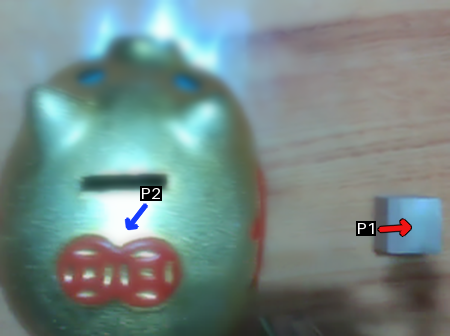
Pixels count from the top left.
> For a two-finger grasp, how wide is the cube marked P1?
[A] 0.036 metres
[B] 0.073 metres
[A] 0.036 metres
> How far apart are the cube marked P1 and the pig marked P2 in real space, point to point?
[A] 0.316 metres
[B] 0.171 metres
[B] 0.171 metres
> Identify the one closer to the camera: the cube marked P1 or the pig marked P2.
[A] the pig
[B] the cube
[A] the pig
